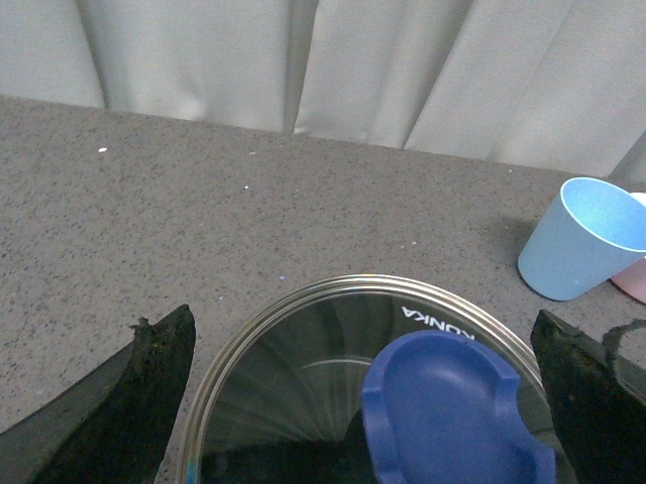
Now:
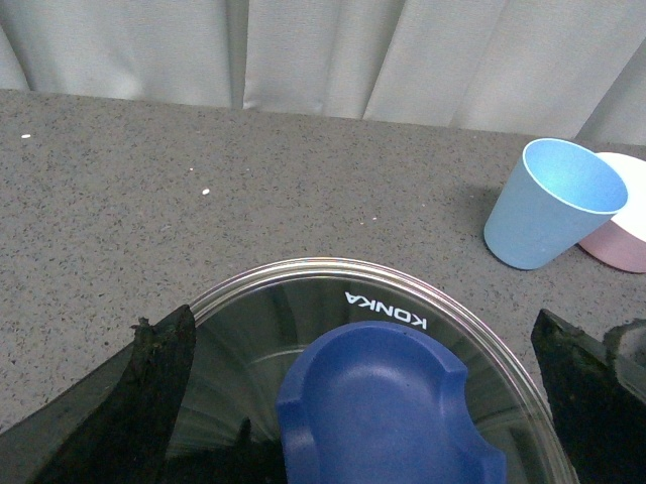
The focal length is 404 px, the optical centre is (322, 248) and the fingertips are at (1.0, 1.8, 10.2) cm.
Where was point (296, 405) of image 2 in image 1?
[377, 395]
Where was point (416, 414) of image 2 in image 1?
[474, 412]
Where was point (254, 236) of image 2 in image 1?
[303, 252]
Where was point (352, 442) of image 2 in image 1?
[422, 430]
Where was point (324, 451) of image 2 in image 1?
[399, 436]
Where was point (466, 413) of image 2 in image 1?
[517, 414]
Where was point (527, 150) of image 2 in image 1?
[565, 187]
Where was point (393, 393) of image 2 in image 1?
[455, 392]
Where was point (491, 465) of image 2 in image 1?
[541, 456]
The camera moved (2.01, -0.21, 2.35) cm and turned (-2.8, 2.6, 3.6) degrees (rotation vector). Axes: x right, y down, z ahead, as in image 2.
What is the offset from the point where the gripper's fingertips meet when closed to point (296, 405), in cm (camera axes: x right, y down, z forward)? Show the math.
Match in image 1: (377, 395)
Lens distortion: small
With the camera's turn undone = (377, 395) rotated by (2.8, -2.6, -3.6) degrees = (366, 369)
Shift in x = 366 - 296 = 70 px
Pixels from centre = 366 - 322 = 44 px
Depth = (focal length * move right - pixels from centre * move ahead) / shift = (404 * 2.01 - 44 * 2.35) / 70 = (812.04 - 103.4) / 70 = 708.64 / 70 = 10.1 cm
Right of the camera = (x - centre x) * depth / focal length = (296 - 322) * 10.1 / 404 = -0.6 cm
Down from the camera = (y - centre y) * depth / focal length = (405 - 248) * 10.1 / 404 = 3.9 cm
From the fingertips = (right, down, depth) - fingertips = (-0.6, 3.9, 10.1) - (1.0, 1.8, 10.2) = (-1.6, 2.1, -0.1) cm
Between the fingers? no
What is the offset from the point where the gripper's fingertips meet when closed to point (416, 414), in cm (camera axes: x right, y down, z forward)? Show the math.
Match in image 1: (474, 412)
Lens distortion: small
With the camera's turn undone = (474, 412) rotated by (2.8, -2.6, -3.6) degrees = (460, 378)
Shift in x = 460 - 416 = 44 px
Pixels from centre = 460 - 322 = 138 px
Depth = (focal length * move right - pixels from centre * move ahead) / shift = (404 * 2.01 - 138 * 2.35) / 44 = (812.04 - 324.3) / 44 = 487.74 / 44 = 11.1 cm
Right of the camera = (x - centre x) * depth / focal length = (416 - 322) * 11.1 / 404 = 2.6 cm
Down from the camera = (y - centre y) * depth / focal length = (414 - 248) * 11.1 / 404 = 4.6 cm
From the fingertips = (right, down, depth) - fingertips = (2.6, 4.6, 11.1) - (1.0, 1.8, 10.2) = (1.6, 2.8, 0.9) cm
Between the fingers? no
